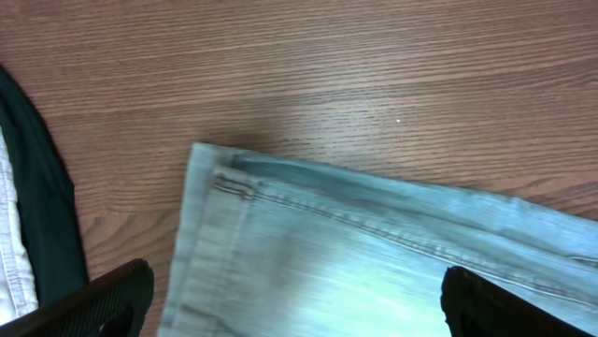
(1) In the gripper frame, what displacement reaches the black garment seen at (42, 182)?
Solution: 22.0 centimeters to the left, 5.0 centimeters down, 15.4 centimeters forward
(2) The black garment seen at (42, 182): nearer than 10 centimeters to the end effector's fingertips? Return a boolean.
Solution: False
